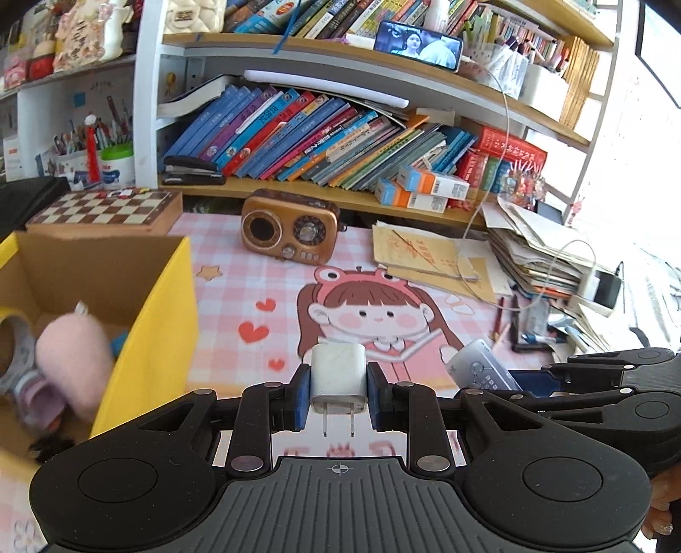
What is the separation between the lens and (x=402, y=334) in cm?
37.9

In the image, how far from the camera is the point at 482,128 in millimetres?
603

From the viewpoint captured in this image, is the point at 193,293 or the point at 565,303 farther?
the point at 565,303

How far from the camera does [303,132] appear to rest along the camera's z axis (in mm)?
555

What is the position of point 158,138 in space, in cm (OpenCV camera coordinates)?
(-34.2, -28.9, 47.0)

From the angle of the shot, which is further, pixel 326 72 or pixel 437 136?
pixel 437 136

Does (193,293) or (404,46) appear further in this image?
(404,46)

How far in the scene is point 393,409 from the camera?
0.315 feet

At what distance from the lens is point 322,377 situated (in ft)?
0.40

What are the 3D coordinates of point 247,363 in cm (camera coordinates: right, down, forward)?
(-9.4, 6.9, 30.2)

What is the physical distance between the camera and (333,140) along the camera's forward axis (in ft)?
1.87

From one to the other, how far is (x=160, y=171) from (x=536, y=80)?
0.77m

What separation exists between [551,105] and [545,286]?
1.249 feet

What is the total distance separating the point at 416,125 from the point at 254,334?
496 millimetres

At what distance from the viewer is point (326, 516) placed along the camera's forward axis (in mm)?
46

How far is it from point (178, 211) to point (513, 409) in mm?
572

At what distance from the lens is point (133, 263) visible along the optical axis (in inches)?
9.74
